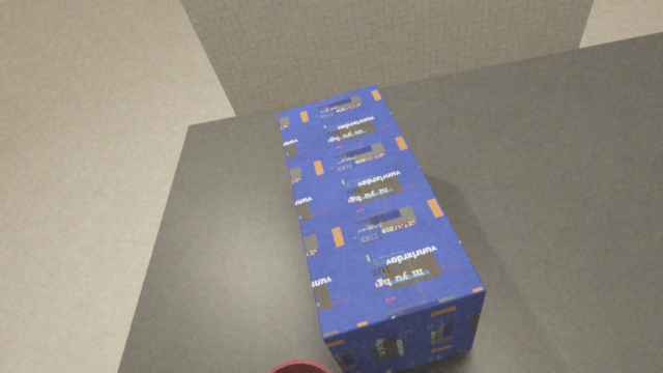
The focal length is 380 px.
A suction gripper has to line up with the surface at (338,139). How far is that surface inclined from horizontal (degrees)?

~0 deg

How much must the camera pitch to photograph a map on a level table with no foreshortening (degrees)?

~42 deg

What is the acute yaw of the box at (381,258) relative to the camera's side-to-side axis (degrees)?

~78 deg

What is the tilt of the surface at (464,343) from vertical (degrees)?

~0 deg

